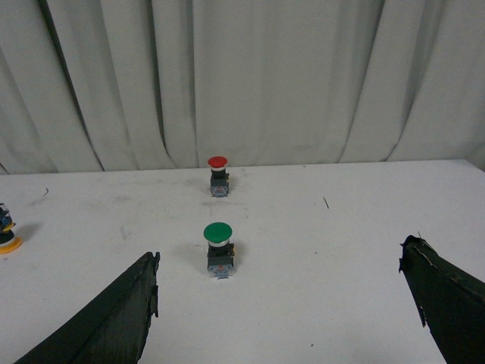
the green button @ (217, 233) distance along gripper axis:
0.240 metres
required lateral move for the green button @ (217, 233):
Left
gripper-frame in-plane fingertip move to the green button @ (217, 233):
Left 0.043 metres and down 0.185 metres
